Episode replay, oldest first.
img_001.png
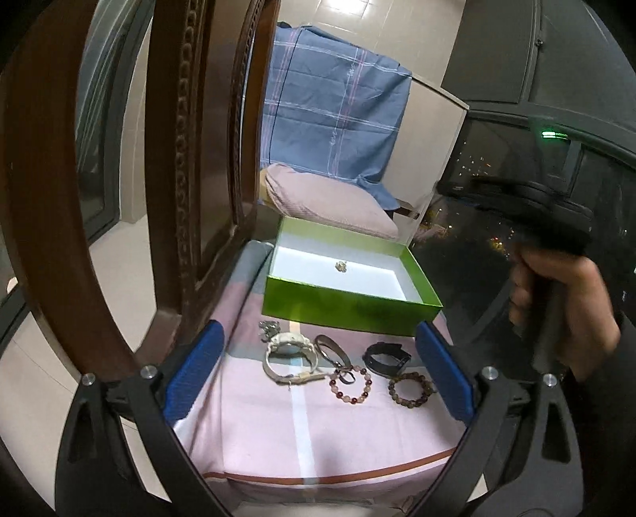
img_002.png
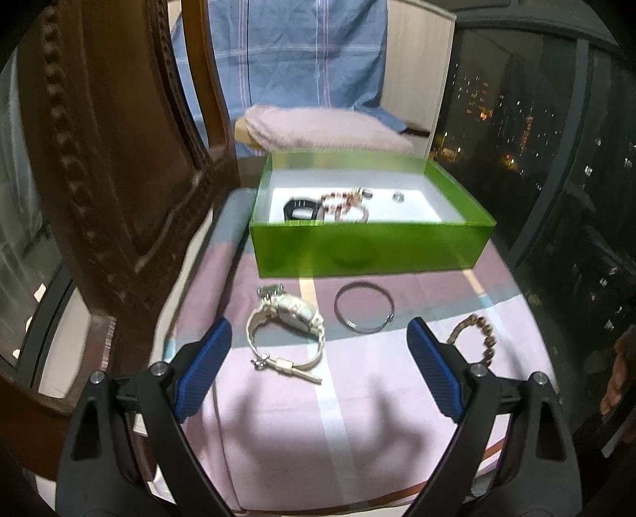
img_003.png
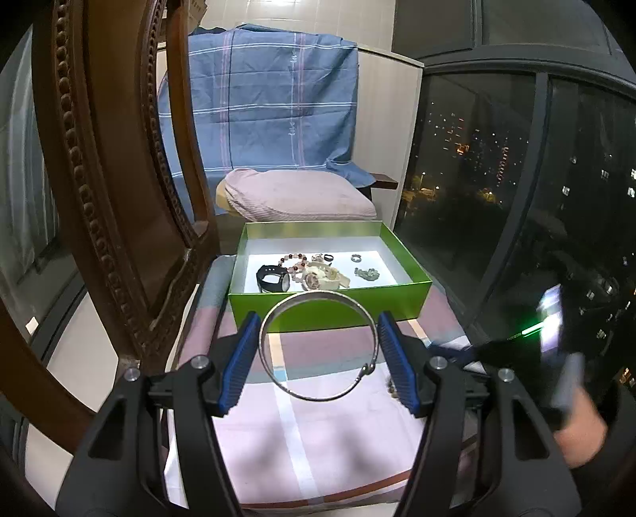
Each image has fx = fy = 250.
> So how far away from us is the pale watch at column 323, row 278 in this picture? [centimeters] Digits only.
38.2
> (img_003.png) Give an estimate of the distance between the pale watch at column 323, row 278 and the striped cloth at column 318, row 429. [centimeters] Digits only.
22.7
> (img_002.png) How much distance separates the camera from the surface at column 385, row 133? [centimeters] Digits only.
49.5
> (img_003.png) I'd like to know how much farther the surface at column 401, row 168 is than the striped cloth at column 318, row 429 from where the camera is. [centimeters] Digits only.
105.0
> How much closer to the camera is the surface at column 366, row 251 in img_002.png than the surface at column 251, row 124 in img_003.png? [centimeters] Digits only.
71.1
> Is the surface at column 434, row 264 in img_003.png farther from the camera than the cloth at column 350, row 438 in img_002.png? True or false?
true
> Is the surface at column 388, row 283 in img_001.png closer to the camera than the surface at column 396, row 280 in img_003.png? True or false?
false
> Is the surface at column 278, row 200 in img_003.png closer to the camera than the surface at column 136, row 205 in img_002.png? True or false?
false
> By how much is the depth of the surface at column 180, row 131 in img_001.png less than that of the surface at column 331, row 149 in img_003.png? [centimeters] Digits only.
94.9
